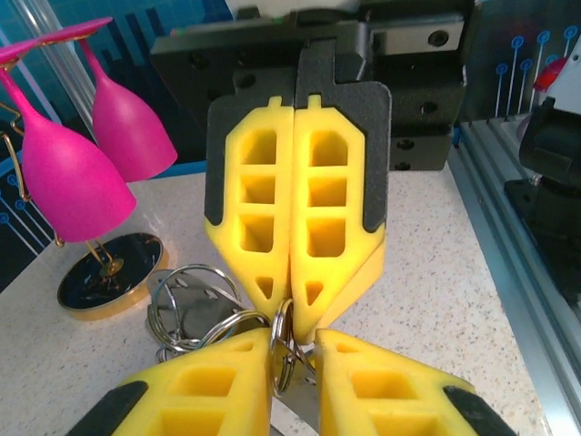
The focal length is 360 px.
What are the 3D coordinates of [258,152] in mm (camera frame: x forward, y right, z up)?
(104, -9, 19)

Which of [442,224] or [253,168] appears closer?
[253,168]

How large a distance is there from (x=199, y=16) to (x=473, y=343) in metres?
0.64

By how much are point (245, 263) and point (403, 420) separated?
5.3cm

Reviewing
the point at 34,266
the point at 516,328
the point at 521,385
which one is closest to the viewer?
the point at 521,385

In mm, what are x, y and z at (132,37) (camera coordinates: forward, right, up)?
(651, -294, 335)

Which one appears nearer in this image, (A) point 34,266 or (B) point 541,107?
(B) point 541,107

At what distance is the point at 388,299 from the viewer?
381mm

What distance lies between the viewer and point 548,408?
0.27 m

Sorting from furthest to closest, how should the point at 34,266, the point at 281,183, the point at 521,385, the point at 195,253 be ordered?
1. the point at 34,266
2. the point at 195,253
3. the point at 521,385
4. the point at 281,183

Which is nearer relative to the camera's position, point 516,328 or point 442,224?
point 516,328

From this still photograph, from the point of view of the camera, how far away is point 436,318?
0.35 meters

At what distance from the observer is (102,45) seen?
669 millimetres

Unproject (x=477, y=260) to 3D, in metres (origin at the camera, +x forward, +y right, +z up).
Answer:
(0.394, 0.210, -0.048)

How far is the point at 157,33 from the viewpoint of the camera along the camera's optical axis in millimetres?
640

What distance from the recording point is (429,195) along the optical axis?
505 mm

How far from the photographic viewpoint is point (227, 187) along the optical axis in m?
0.10

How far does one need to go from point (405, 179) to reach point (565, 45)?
1.098 ft

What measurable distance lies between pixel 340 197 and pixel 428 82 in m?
0.05

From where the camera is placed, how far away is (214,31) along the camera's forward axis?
4.32 inches

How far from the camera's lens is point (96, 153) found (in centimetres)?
34.1

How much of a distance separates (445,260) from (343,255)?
1.176ft
